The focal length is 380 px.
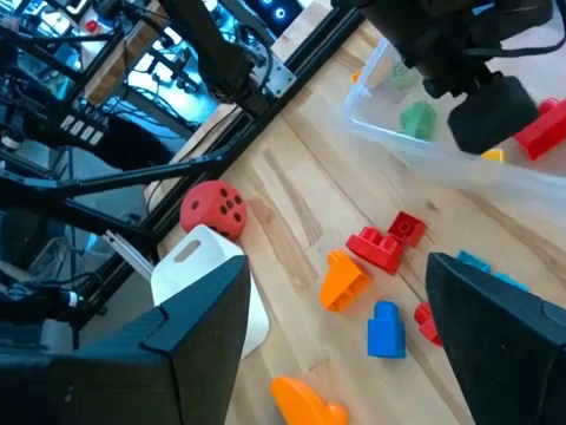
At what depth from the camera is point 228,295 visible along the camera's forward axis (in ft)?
0.28

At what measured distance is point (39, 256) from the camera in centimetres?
223.4

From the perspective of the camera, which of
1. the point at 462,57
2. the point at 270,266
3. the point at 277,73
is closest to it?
the point at 462,57

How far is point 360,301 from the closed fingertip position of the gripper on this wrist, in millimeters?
384

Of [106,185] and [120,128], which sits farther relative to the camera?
[120,128]

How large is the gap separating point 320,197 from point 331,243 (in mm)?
81

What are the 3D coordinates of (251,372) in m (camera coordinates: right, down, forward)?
(-0.043, 0.222, 0.538)

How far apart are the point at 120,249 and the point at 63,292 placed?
207mm

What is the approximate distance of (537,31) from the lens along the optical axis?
0.45 metres

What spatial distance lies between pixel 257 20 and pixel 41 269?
185.9 cm

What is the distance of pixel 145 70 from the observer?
231.7 cm

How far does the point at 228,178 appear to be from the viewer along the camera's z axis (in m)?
0.75

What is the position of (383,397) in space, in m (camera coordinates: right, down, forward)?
(0.110, 0.201, 0.410)

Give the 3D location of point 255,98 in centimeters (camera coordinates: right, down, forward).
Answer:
(-4.9, -20.4, 69.4)

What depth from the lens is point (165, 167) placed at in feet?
2.37

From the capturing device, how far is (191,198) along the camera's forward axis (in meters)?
0.65

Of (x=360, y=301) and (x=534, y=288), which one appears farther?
(x=360, y=301)

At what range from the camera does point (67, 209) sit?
2.226 feet

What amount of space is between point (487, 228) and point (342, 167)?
0.23 metres

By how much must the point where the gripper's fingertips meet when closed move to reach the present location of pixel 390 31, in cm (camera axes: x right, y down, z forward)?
(6.6, -15.9, 18.5)

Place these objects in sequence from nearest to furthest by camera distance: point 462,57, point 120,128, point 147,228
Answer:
point 462,57, point 147,228, point 120,128

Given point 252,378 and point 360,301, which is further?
point 252,378

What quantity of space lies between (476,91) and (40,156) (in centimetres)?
456.2

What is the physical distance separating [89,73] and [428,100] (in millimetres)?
1528

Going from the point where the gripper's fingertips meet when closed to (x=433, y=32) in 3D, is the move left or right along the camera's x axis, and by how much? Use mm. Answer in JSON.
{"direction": "right", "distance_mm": 98}

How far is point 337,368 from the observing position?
45.7 cm

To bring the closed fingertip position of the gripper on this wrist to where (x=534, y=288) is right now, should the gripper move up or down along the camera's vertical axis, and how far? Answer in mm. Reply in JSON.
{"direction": "down", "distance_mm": 56}
